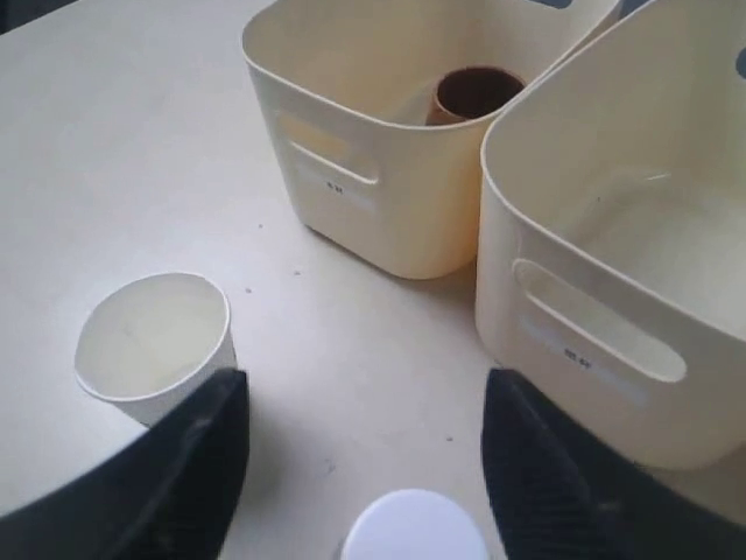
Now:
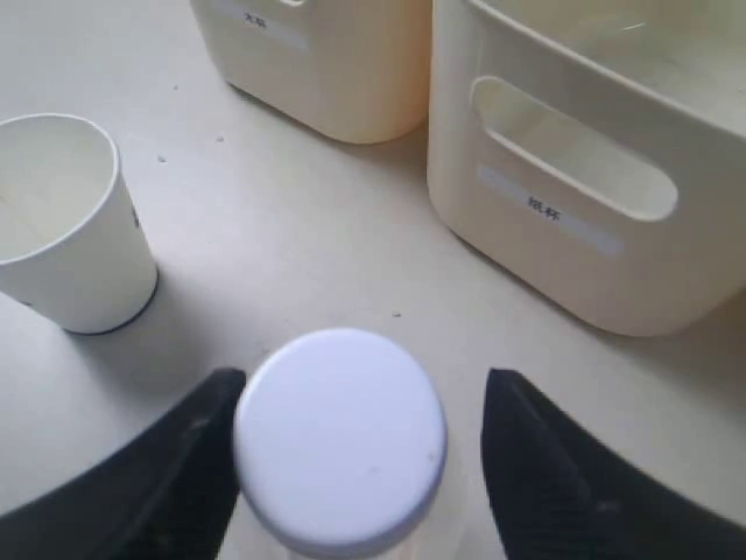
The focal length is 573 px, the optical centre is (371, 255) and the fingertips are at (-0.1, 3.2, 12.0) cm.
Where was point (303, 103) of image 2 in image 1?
[369, 247]
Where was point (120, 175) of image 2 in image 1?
[229, 325]
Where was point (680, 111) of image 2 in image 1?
[686, 314]
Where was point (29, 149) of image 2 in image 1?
[156, 300]
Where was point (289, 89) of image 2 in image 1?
[358, 236]
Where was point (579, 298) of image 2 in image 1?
[612, 430]
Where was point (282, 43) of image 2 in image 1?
[356, 207]
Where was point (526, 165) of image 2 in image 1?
[560, 325]
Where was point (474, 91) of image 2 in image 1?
[516, 267]
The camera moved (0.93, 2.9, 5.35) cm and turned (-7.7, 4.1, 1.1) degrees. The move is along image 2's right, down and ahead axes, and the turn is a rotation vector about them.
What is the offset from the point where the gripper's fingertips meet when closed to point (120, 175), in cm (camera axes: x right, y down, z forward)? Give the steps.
In image 1: (229, 325)
Lens distortion: small
With the camera's turn undone = (229, 325) rotated by (7.7, -4.1, -1.1) degrees = (187, 251)
Disparity in y = 251 - 175 = 76 px
Pixels from centre = 251 - 255 = -4 px
Depth = (focal length * move down - pixels from centre * move ahead) / disparity = (573 * 2.9 - (-4) * 5.35) / 76 = (1661.7 - (-21.4)) / 76 = 1683.1 / 76 = 22.1 cm
Right of the camera = (x - centre x) * depth / focal length = (120 - 371) * 22.1 / 573 = -9.7 cm
Down from the camera = (y - centre y) * depth / focal length = (175 - 255) * 22.1 / 573 = -3.1 cm
Offset = (right, down, depth) - fingertips = (-9.7, -3.1, 22.1) - (-0.1, 3.2, 12.0) = (-9.6, -6.3, 10.1) cm
Is that point where the fingertips would close? no
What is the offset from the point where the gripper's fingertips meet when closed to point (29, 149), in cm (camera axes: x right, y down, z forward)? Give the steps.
In image 1: (156, 300)
Lens distortion: small
With the camera's turn undone = (156, 300) rotated by (7.7, -4.1, -1.1) degrees = (108, 228)
Disparity in x = 108 - 29 = 79 px
Pixels from centre = 108 - 371 = -263 px
Depth = (focal length * move right - pixels from centre * move ahead) / disparity = (573 * 0.93 - (-263) * 5.35) / 79 = (532.89 - (-1407.05)) / 79 = 1939.94 / 79 = 24.6 cm
Right of the camera ≈ -14.5 cm
Down from the camera ≈ -4.5 cm
Offset = (right, down, depth) - fingertips = (-14.5, -4.5, 24.6) - (-0.1, 3.2, 12.0) = (-14.4, -7.7, 12.6) cm
Is that point where the fingertips would close? no
